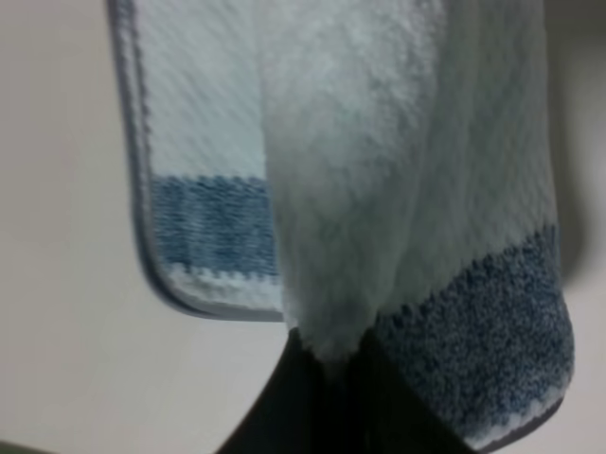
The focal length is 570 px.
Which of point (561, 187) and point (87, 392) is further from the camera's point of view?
point (87, 392)

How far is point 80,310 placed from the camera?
31.7 cm

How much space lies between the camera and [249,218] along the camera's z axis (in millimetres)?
252

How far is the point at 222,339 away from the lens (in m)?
0.291

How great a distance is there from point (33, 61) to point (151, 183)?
8.8 cm

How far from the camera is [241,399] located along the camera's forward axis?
29.7 centimetres

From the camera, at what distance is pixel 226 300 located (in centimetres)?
26.9

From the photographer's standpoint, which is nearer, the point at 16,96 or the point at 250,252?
the point at 250,252

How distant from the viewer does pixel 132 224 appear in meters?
0.282

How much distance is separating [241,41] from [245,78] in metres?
0.015

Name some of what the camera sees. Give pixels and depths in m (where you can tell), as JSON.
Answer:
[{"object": "cloth", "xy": [380, 190]}, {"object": "grey hem", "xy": [142, 218], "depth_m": 0.273}]

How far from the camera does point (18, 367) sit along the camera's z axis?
0.345 metres

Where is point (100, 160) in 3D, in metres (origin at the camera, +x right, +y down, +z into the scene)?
(-0.102, -0.035, 0.285)

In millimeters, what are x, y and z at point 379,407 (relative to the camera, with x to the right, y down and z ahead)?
(11, 27, 89)

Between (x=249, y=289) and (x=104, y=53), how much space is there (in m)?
0.128

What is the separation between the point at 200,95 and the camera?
0.247 metres

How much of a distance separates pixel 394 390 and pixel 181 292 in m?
0.193

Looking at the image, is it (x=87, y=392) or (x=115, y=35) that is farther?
(x=87, y=392)
